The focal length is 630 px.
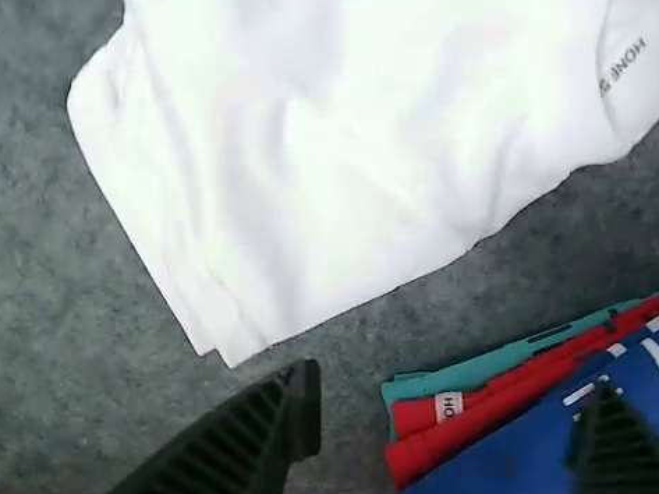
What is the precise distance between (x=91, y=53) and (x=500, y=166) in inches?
5.59

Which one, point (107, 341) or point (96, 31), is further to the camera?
point (107, 341)

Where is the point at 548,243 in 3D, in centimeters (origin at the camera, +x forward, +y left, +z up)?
(24.8, -8.8, 0.1)

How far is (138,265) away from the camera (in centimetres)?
23.9

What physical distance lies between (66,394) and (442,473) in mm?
149

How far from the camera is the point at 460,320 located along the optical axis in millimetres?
255

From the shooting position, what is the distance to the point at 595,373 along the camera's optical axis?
213 millimetres

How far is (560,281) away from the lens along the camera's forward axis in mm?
253

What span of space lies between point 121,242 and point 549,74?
160mm

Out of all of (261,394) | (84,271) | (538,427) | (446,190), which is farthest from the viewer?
(84,271)

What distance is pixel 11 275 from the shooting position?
0.238 m

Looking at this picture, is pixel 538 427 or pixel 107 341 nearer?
pixel 538 427

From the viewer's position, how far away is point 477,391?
9.35 inches

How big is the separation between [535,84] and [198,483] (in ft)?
0.393

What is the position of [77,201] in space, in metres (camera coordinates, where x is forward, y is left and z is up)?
(0.232, 0.090, 0.016)

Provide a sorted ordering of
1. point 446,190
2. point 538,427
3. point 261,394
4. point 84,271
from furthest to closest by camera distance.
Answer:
point 84,271
point 538,427
point 446,190
point 261,394

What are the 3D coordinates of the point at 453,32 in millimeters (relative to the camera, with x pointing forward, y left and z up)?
(157, -31, 53)

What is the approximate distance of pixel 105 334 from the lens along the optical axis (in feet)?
0.808

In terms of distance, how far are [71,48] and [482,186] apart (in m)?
0.145

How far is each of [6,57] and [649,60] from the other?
0.196 metres

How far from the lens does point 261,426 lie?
0.111 m

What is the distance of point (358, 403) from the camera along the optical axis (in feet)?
0.861

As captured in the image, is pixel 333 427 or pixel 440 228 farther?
pixel 333 427
